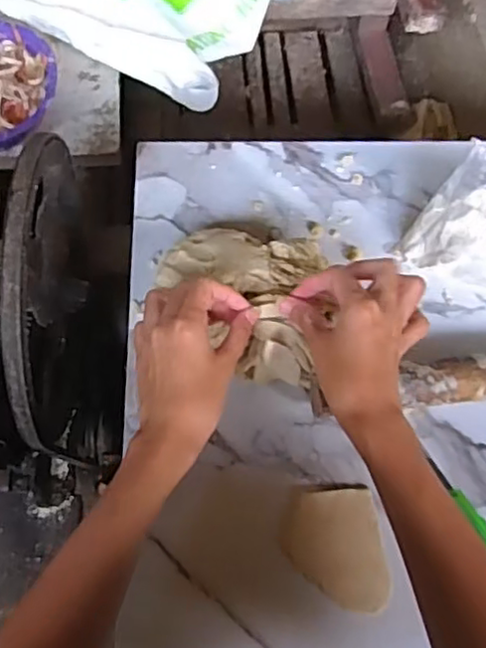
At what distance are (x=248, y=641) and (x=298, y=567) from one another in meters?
0.063

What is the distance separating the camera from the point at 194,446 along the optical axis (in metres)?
0.410

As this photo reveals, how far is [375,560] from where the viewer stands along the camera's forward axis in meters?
0.463

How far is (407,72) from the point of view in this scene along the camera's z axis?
1.238 metres

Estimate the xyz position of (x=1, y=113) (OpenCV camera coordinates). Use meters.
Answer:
(-0.305, -0.262, 0.807)

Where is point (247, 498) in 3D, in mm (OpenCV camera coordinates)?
(3, 134, 488)

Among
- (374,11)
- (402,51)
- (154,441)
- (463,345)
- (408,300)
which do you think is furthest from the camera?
(402,51)

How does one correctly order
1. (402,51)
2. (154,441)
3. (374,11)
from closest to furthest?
(154,441)
(374,11)
(402,51)

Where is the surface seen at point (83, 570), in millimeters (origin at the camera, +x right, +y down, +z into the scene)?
(-91, 142, 357)

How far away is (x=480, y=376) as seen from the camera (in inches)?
19.92

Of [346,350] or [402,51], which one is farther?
[402,51]

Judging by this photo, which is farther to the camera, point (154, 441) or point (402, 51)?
point (402, 51)

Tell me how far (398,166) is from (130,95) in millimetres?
595

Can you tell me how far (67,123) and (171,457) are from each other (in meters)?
0.639

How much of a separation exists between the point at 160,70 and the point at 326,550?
675mm

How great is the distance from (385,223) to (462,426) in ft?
0.646

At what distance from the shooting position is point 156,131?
110.7cm

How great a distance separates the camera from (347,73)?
1207 mm

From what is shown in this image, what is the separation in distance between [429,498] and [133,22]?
75.3cm

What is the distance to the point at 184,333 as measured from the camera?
1.401 feet

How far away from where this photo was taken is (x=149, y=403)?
1.411ft

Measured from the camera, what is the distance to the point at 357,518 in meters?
0.475
